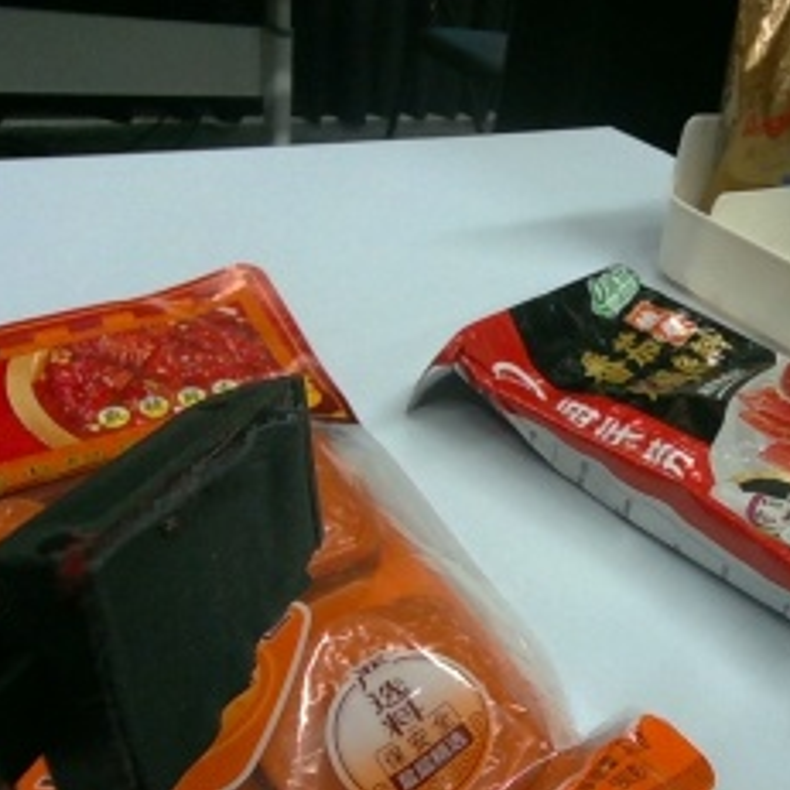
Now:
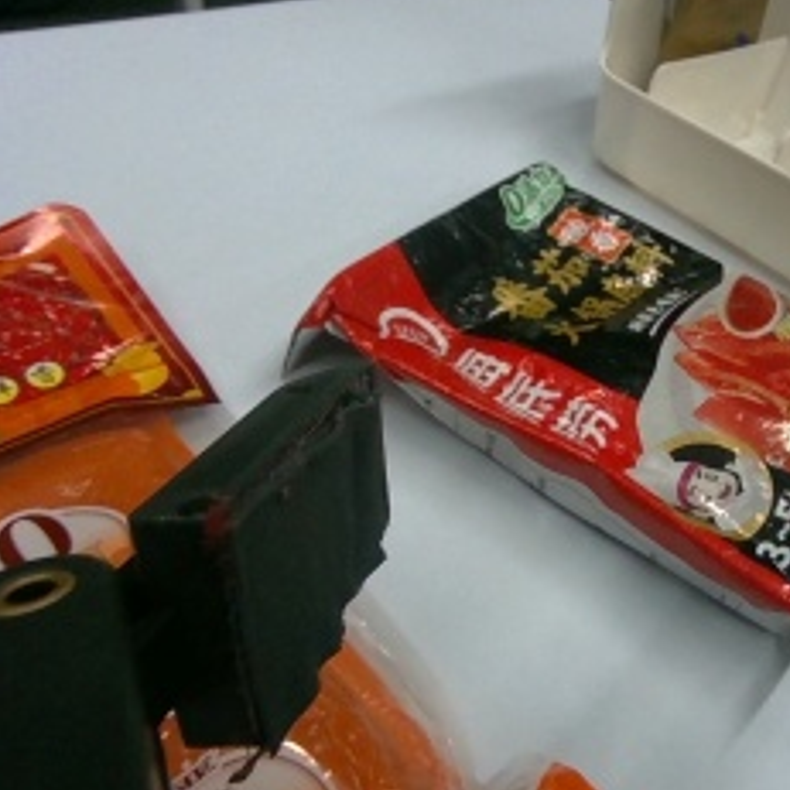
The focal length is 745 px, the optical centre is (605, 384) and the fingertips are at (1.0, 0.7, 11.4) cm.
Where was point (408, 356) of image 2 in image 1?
[521, 395]
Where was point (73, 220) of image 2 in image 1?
[254, 276]
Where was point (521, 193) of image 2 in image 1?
[604, 286]
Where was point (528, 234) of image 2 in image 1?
[608, 319]
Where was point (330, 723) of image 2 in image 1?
[468, 647]
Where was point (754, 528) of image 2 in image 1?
out of view
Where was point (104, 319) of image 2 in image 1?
[271, 353]
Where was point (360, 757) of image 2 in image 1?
[493, 679]
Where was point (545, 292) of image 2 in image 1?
[624, 364]
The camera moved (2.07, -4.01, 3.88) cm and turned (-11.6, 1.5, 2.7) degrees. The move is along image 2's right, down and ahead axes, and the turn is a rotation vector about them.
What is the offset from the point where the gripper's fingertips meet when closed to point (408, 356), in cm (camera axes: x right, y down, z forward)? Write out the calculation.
Match in image 1: (521, 395)
Lens distortion: small
Corrected for the turn = (521, 395) rotated by (11.6, -1.5, -2.7) degrees = (497, 247)
Shift in y = 247 - 356 = -109 px
Pixels from centre = 247 - 384 = -137 px
Depth = (focal length * move down - pixels from centre * move ahead) / shift = (745 * (-4.01) - (-137) * 3.88) / (-109) = (-2987.45 - (-531.56)) / (-109) = -2455.89 / (-109) = 22.5 cm
Right of the camera = (x - centre x) * depth / focal length = (408 - 605) * 22.5 / 745 = -5.9 cm
Down from the camera = (y - centre y) * depth / focal length = (356 - 384) * 22.5 / 745 = -0.8 cm
From the fingertips = (right, down, depth) - fingertips = (-5.9, -0.8, 22.5) - (1.0, 0.7, 11.4) = (-6.9, -1.5, 11.1) cm
Would the fingertips close on that exact spot? no
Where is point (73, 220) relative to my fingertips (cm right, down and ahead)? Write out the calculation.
Match in image 1: (254, 276)
Lens distortion: small
Corrected for the turn = (254, 276) rotated by (11.6, -1.5, -2.7) degrees = (203, 131)
Shift in x = 203 - 73 = 130 px
Pixels from centre = 203 - 605 = -402 px
Depth = (focal length * move right - pixels from centre * move ahead) / shift = (745 * 2.07 - (-402) * 3.88) / 130 = (1542.15 - (-1559.76)) / 130 = 3101.91 / 130 = 23.9 cm
Right of the camera ~ -17.3 cm
Down from the camera ~ -5.3 cm
From the fingertips = (right, down, depth) - fingertips = (-17.3, -5.3, 23.9) - (1.0, 0.7, 11.4) = (-18.3, -6.0, 12.5) cm
Would the fingertips close on that exact spot? no
